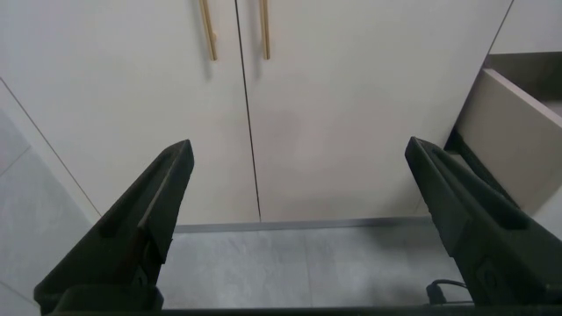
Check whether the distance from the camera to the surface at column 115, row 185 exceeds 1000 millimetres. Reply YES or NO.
NO
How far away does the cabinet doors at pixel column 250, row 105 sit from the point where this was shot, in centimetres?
It's 51.8 centimetres away.
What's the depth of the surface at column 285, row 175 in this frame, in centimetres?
It's about 64.7 centimetres away.
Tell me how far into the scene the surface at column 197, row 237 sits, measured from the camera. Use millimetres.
855 millimetres.
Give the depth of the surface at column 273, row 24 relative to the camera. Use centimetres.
The camera is 42.5 centimetres from the surface at column 273, row 24.
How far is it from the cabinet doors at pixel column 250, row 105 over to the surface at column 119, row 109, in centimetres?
About 23.2 centimetres.
